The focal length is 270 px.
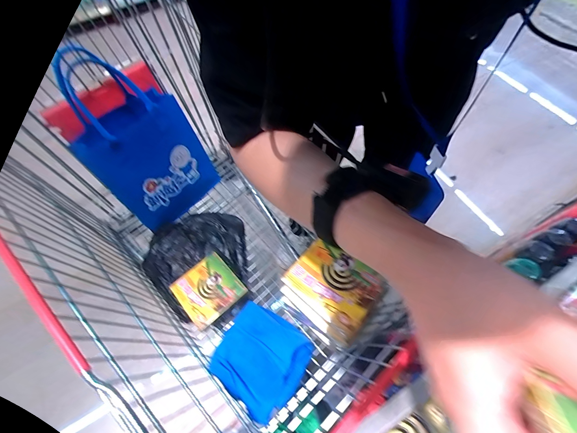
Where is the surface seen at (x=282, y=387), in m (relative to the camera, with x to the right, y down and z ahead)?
(-0.013, 0.335, 0.536)

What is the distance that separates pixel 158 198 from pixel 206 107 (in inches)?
12.76

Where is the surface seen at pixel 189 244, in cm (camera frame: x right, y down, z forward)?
(-27.4, 7.7, 75.3)

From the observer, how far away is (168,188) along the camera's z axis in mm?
721

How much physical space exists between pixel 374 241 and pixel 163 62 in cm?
74.5

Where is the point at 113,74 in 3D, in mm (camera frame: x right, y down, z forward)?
(-370, -301, 578)

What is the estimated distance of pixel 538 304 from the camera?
127 mm

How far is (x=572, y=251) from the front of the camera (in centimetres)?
72.6

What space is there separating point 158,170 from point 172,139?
136 millimetres

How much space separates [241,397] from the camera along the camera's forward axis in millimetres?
522

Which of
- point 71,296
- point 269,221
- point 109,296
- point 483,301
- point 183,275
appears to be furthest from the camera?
point 269,221

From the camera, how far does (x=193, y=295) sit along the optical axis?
650 millimetres

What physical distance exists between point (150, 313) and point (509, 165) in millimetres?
1635

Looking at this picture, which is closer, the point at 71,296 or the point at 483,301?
the point at 483,301

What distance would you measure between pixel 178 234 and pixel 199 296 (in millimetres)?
213

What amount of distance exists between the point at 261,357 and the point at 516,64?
246.7 cm

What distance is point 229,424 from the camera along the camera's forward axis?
85.8 centimetres

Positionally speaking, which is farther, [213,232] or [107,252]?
[213,232]

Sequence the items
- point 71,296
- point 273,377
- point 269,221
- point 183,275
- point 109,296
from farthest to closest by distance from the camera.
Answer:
point 269,221 > point 183,275 > point 273,377 > point 109,296 > point 71,296

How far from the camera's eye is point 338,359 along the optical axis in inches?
20.37

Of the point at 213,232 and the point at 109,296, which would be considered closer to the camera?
the point at 109,296

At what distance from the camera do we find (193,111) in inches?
30.32

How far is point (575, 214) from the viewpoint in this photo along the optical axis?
70.4cm
